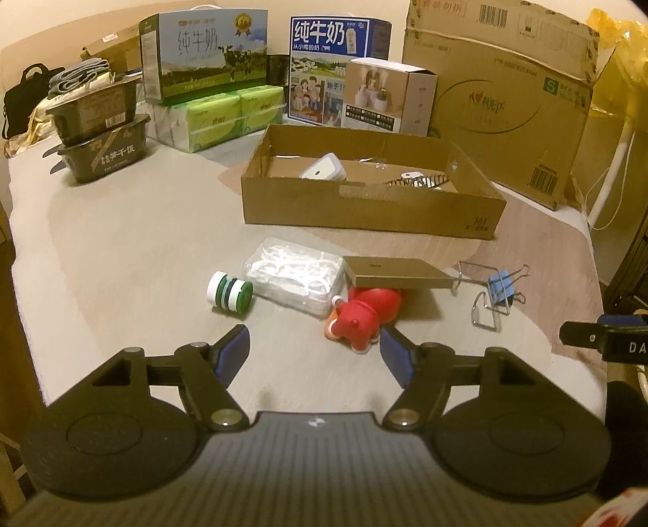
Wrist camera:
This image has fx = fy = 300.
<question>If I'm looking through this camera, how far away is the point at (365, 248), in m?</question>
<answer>about 0.336m</answer>
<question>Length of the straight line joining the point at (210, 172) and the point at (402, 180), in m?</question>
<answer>about 0.311m</answer>
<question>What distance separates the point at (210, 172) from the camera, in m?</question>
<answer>about 0.461m</answer>
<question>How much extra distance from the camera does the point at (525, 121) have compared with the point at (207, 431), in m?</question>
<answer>about 0.359m</answer>
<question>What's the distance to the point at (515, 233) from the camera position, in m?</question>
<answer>about 0.387m</answer>
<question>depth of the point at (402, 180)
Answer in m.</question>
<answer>about 0.458m</answer>
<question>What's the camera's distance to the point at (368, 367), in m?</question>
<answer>about 0.224m</answer>
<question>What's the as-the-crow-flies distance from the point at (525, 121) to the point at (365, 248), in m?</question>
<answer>about 0.416m</answer>
